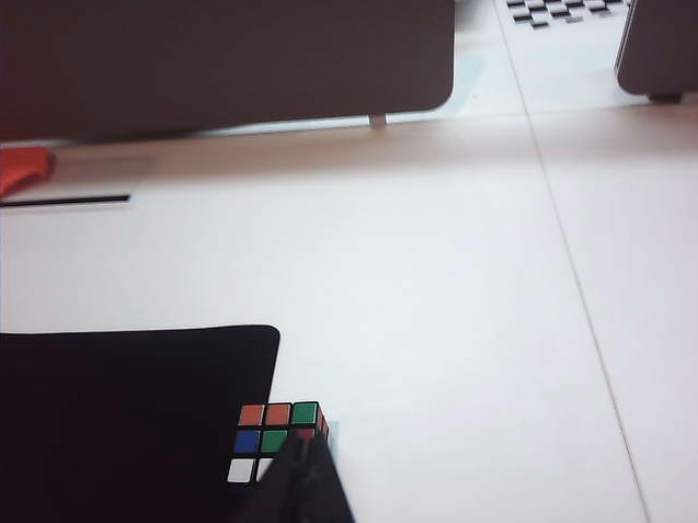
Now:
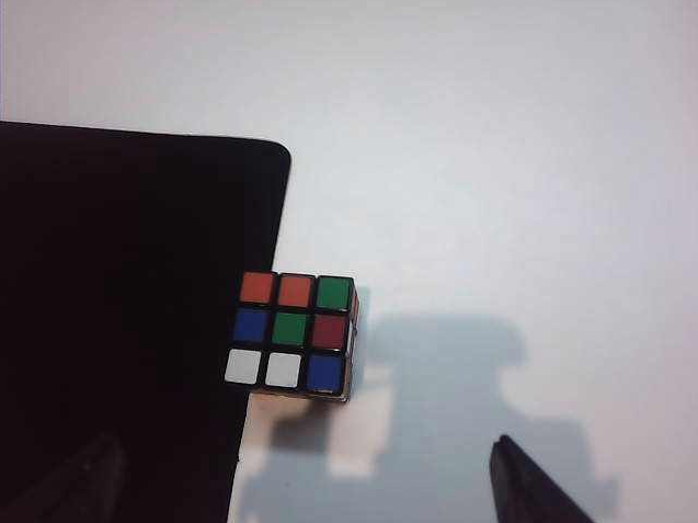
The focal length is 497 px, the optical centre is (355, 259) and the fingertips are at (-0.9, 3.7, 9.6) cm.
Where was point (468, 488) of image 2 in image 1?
out of view
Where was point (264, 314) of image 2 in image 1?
[256, 432]
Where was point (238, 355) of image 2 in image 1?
[237, 463]
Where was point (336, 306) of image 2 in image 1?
[307, 421]
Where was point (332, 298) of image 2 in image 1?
[303, 416]
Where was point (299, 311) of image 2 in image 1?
[280, 428]
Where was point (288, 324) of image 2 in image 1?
[273, 437]
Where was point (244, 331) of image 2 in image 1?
[242, 446]
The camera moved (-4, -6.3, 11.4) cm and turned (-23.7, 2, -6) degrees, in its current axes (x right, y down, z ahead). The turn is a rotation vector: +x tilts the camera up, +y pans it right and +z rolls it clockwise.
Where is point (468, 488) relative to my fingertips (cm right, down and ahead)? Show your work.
In image 1: out of view, so can't triangulate
Depth ≈ 26.4 cm
Right of the camera = (x - centre x) × depth / focal length = (468 - 355) × 26.4 / 497 = 6.0 cm
Down from the camera = (y - centre y) × depth / focal length = (488 - 259) × 26.4 / 497 = 12.2 cm
From the fingertips = (right, down, depth) - fingertips = (6.0, 12.2, 26.4) - (-0.9, 3.7, 9.6) = (6.9, 8.5, 16.8) cm
Is that point where the fingertips would close? no
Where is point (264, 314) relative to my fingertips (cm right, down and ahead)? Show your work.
In image 1: (256, 432)
Lens distortion: small
With the camera's turn undone = (256, 432) rotated by (23.7, -2, 6) degrees = (237, 209)
Disparity in y = 209 - 314 = -105 px
Pixels from centre = 209 - 259 = -50 px
Depth = (focal length × move down - pixels from centre × move ahead) / disparity = (497 × (-6.3) - (-50) × 11.4) / (-105) = (-3131.1 - (-570)) / (-105) = -2561.1 / (-105) = 24.4 cm
Right of the camera = (x - centre x) × depth / focal length = (264 - 355) × 24.4 / 497 = -4.5 cm
Down from the camera = (y - centre y) × depth / focal length = (314 - 259) × 24.4 / 497 = 2.7 cm
From the fingertips = (right, down, depth) - fingertips = (-4.5, 2.7, 24.4) - (-0.9, 3.7, 9.6) = (-3.6, -1.0, 14.8) cm
Is that point where the fingertips would close? no
